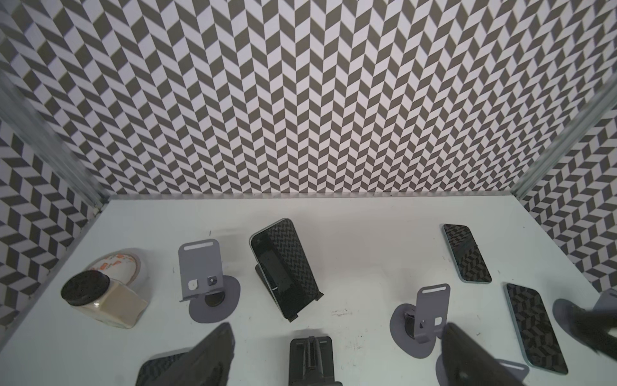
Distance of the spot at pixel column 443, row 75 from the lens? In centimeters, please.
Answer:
42.9 centimeters
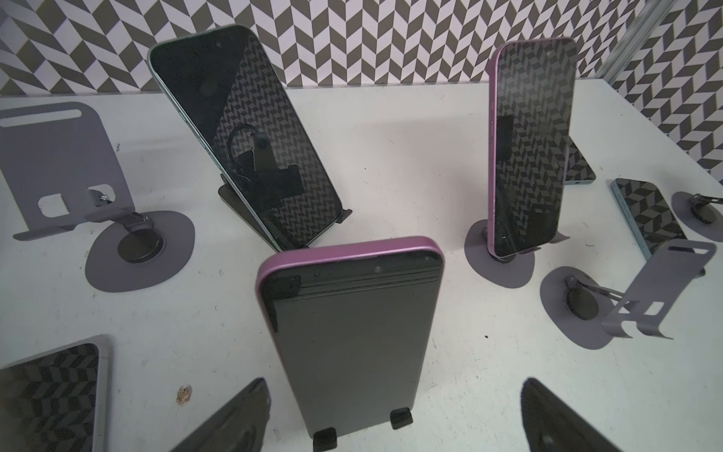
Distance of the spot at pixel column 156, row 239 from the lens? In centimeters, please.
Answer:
24.3 centimeters
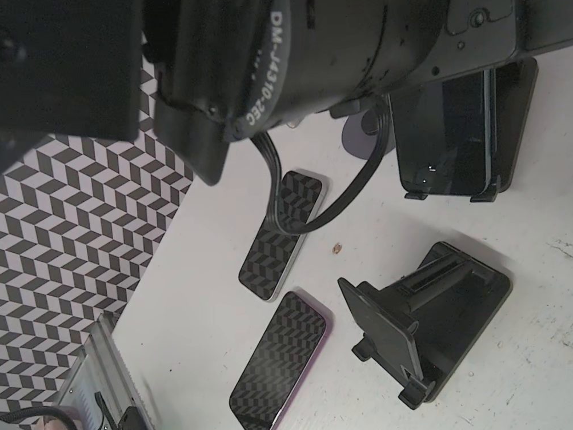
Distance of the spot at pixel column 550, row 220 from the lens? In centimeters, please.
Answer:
30.2 centimeters
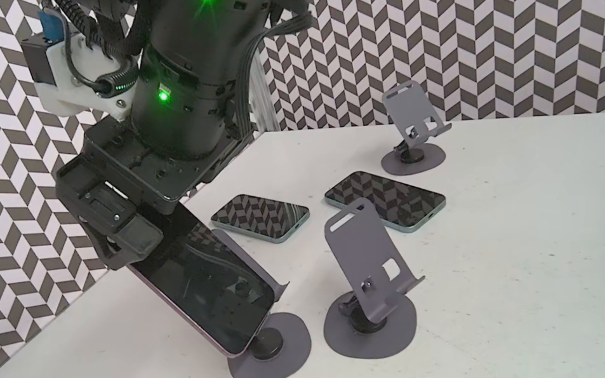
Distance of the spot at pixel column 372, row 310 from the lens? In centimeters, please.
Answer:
35.1 centimeters
